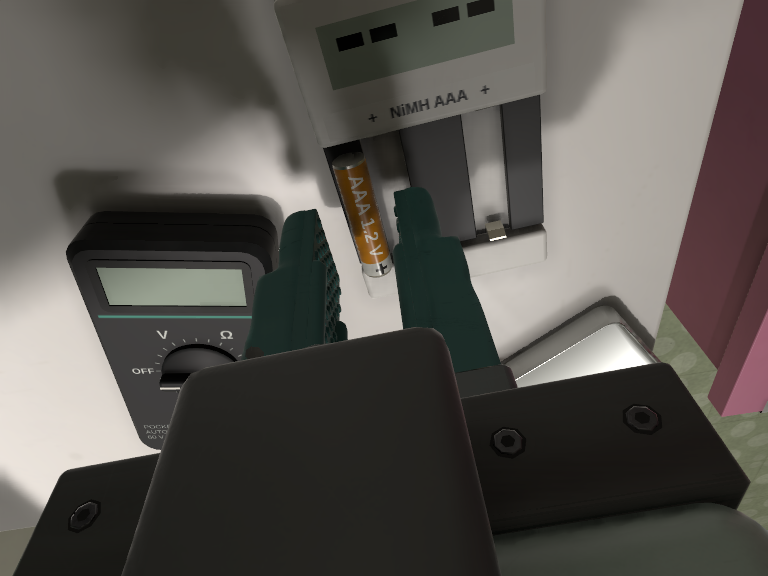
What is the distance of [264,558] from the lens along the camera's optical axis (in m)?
0.040

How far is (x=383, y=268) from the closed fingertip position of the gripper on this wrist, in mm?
19

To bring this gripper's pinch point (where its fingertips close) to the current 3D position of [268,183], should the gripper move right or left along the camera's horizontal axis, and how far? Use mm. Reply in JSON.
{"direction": "left", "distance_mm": 35}

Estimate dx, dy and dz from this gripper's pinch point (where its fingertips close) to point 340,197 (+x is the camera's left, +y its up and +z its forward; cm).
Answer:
(0.9, 1.4, 1.0)

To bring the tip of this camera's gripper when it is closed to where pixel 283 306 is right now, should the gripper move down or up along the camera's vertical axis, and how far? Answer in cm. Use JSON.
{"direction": "down", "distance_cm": 2.0}

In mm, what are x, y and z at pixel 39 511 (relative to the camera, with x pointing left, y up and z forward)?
(210, -136, 304)

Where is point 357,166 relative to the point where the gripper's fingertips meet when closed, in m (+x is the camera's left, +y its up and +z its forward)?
(0.002, 0.020, -0.007)

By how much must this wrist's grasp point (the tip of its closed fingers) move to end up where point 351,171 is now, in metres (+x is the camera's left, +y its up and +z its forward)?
(0.004, 0.019, -0.007)

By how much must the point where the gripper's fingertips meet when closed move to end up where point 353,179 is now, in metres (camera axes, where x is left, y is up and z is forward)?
(0.003, 0.017, -0.005)

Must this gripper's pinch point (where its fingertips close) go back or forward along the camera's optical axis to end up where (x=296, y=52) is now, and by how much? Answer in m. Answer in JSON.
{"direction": "back", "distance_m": 0.027}

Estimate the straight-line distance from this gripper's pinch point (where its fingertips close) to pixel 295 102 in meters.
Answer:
0.050

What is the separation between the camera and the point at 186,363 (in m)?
0.195

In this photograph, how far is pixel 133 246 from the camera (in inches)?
6.50

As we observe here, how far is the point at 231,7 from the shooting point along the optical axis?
0.144m

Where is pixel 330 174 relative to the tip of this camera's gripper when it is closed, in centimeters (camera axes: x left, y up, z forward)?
(1.3, 2.5, 2.1)

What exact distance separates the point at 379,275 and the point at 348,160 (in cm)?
4.2

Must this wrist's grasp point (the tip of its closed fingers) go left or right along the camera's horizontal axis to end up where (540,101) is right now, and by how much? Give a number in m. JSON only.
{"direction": "right", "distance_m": 0.058}

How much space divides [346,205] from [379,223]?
1.3cm

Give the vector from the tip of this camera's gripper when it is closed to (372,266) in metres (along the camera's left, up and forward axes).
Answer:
(-0.002, -0.009, 0.015)
